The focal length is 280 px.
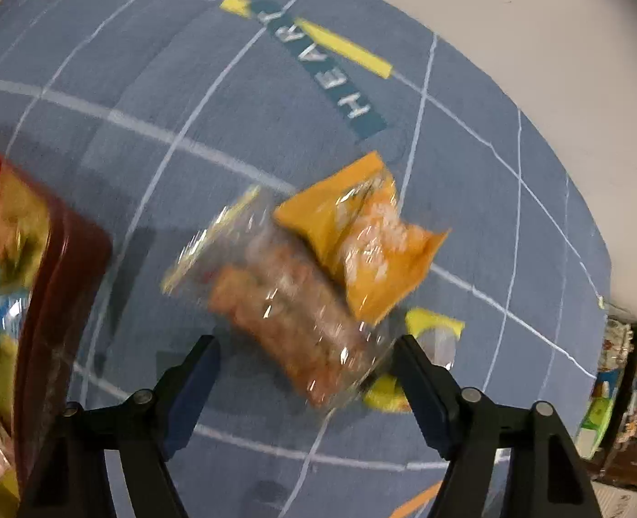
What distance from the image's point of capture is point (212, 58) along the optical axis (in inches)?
5.08

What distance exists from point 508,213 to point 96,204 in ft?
0.929

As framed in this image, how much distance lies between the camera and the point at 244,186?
13.0 centimetres

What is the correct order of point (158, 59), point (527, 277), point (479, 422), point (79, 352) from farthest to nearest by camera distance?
point (527, 277)
point (158, 59)
point (79, 352)
point (479, 422)

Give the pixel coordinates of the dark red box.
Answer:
[64,284]

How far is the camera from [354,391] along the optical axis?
0.137 m

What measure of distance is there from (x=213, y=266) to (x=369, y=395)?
0.330 ft

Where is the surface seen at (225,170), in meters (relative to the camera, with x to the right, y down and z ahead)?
(-0.045, -0.044, 0.128)

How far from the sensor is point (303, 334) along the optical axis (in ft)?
0.366

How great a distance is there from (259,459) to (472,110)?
0.299 m

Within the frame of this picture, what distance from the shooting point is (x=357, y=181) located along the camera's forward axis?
13.7 centimetres

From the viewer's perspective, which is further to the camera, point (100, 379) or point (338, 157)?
point (338, 157)

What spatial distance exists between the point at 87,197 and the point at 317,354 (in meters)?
0.135

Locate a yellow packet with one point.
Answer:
(428, 329)

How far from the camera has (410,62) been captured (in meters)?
0.178

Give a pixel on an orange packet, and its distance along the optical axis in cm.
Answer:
(355,233), 11.8 cm

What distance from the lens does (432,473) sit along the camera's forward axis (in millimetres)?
151

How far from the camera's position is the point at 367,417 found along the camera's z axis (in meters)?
0.138

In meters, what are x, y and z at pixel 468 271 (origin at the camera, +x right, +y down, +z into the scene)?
(0.101, 0.008, 0.171)

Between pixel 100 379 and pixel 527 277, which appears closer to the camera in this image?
pixel 100 379
